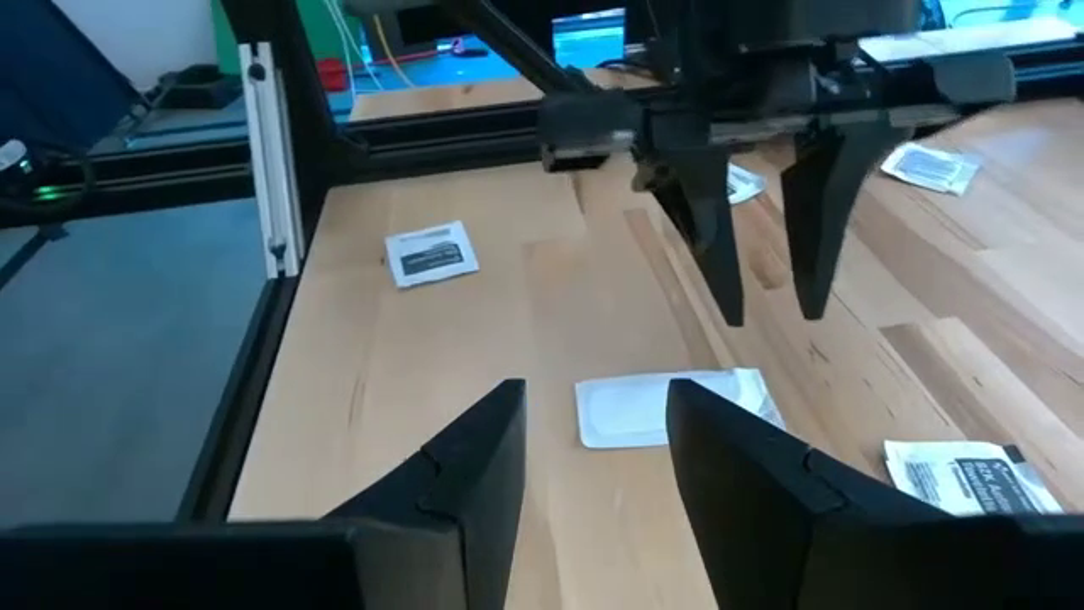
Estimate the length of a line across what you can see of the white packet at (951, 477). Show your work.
True size ≈ 5.6 cm
Endpoints: (891, 477), (1040, 479)
Apparent size = √((1040 − 891)² + (479 − 477)²) = 149 px
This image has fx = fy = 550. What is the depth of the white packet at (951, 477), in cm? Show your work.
Depth = focal length × true size / apparent size = 550 × 5.6 / 149 = 20.7 cm
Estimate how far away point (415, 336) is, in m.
0.295
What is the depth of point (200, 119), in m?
2.569
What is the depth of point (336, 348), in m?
0.292
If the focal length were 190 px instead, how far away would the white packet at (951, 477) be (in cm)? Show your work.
Depth = focal length × true size / apparent size = 190 × 5.6 / 149 = 7.1 cm
